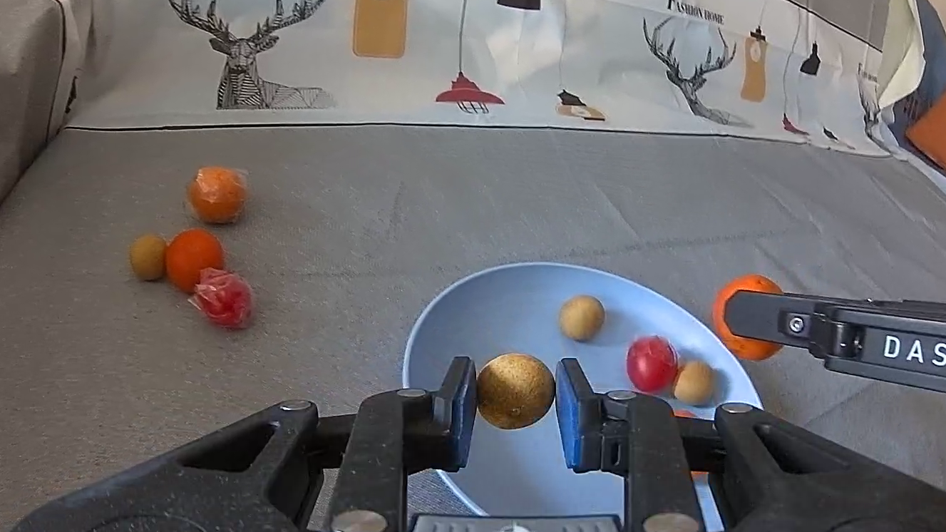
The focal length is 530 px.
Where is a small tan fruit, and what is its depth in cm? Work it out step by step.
Position in the image: (515, 383)
Endpoints: (516, 354), (516, 428)
Apparent size = 428 - 354 = 74 px
Real size ≈ 2.1 cm
Depth = focal length * real size / apparent size = 530 * 2.1 / 74 = 15.0 cm
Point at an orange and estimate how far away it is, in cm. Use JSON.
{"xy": [194, 251], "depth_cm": 26.6}
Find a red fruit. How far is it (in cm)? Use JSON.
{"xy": [654, 364], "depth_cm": 28.7}
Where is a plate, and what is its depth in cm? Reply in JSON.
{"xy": [503, 309], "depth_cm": 31.6}
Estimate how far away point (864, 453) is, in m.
0.286
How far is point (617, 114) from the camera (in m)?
0.647
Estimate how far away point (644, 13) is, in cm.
68.9
